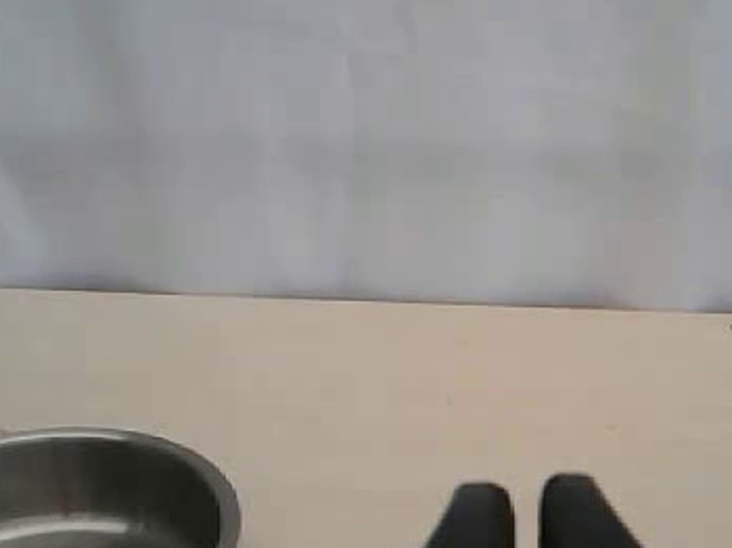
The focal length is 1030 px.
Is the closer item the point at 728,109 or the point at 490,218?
the point at 728,109

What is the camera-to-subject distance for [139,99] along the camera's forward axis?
0.697 m

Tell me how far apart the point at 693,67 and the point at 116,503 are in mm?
422

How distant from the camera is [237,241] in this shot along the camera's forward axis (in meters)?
0.733

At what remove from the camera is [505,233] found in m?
0.702

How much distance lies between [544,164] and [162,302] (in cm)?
28.4

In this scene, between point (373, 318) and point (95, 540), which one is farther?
point (373, 318)

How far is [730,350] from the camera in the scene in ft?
2.134

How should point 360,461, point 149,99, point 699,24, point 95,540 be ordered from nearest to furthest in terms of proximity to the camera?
point 95,540, point 360,461, point 699,24, point 149,99

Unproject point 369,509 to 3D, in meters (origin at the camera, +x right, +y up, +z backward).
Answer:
(0.002, -0.115, -0.503)

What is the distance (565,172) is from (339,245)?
0.539ft

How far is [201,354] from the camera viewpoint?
2.190ft

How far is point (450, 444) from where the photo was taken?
1.827 feet

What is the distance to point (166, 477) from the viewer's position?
0.474 m

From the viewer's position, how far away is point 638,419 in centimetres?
57.3

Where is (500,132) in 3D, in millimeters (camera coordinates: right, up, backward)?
(88, 92, -671)

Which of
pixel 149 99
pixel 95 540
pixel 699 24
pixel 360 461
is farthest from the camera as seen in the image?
pixel 149 99

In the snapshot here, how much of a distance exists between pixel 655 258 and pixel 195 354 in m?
0.313

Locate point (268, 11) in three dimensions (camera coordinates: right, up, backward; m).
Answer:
(-0.059, 0.162, -0.659)

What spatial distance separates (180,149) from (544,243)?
0.825 ft

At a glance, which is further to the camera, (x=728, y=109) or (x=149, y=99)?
(x=149, y=99)

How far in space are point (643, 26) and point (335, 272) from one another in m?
0.266

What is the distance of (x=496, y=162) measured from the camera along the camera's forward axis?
0.680 metres
